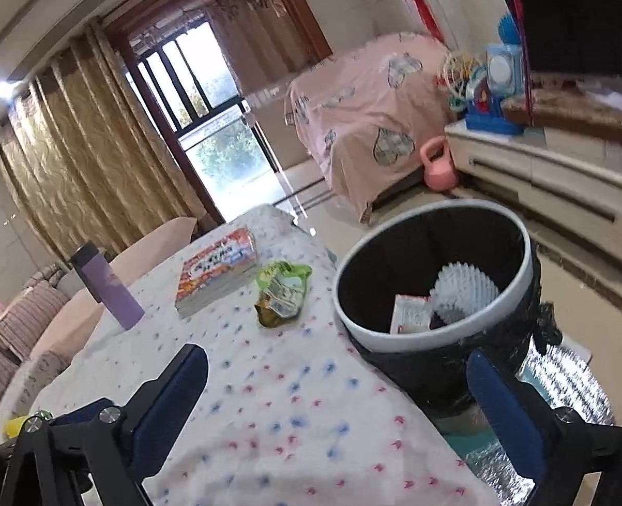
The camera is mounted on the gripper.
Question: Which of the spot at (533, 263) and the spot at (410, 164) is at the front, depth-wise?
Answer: the spot at (533, 263)

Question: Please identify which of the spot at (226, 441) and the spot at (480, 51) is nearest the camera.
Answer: the spot at (226, 441)

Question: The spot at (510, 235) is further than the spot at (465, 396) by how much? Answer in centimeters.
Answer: about 3.9 cm

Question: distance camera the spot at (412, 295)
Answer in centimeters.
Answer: about 39.1 cm

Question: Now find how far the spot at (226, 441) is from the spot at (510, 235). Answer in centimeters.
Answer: about 33.5 cm

